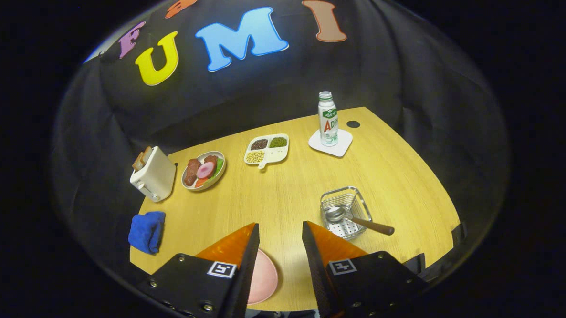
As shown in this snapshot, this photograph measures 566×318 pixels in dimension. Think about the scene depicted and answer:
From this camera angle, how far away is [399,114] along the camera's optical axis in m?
0.660

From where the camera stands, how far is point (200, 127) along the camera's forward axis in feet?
2.246

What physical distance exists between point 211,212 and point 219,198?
54mm

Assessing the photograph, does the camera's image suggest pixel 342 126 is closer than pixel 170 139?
Yes

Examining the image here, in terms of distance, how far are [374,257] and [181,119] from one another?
0.858m

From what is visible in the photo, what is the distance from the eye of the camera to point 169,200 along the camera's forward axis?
43.9 cm

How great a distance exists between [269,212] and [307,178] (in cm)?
14.2

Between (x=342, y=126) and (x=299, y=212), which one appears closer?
(x=299, y=212)

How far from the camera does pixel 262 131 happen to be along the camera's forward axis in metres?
0.671

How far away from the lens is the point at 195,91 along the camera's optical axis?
559mm

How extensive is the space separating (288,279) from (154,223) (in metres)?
0.423

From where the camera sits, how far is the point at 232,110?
0.648 meters

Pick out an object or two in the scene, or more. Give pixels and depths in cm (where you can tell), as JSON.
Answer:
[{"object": "wire cutlery holder", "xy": [345, 211]}, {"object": "pink plate", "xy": [263, 277], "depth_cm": 21.4}]

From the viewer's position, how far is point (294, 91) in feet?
2.003

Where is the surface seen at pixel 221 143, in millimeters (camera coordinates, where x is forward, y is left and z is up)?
(684, 286, 85)

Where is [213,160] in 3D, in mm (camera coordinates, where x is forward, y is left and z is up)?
(527, 252, -7)

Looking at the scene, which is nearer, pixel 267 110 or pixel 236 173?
pixel 236 173

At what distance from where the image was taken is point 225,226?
332mm
